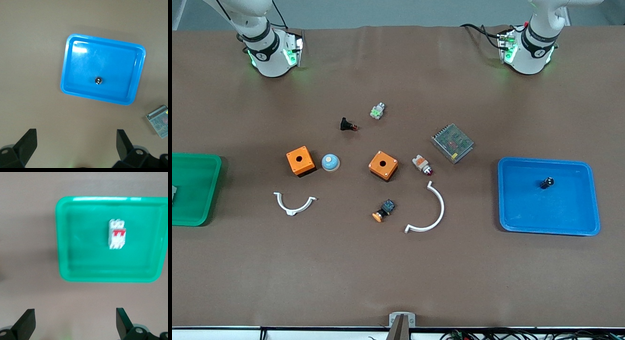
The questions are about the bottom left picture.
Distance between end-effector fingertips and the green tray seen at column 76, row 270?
32.4 cm
